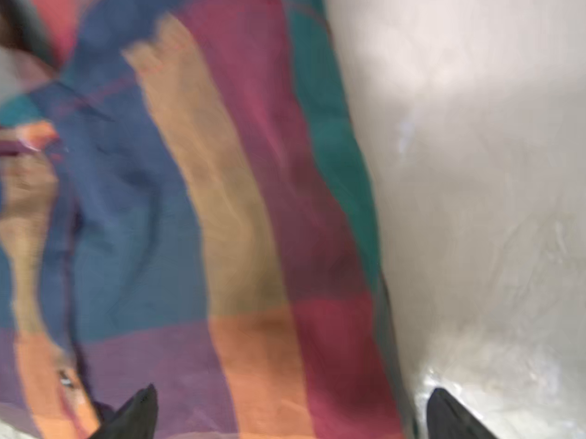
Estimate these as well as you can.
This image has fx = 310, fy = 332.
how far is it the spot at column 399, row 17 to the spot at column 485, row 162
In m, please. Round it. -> 0.06 metres
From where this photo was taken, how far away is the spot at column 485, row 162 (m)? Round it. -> 0.12 metres
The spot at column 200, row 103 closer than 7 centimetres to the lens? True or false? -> false
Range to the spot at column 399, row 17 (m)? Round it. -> 0.12 metres
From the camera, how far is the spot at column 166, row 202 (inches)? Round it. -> 5 inches
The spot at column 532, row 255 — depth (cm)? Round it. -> 11 centimetres
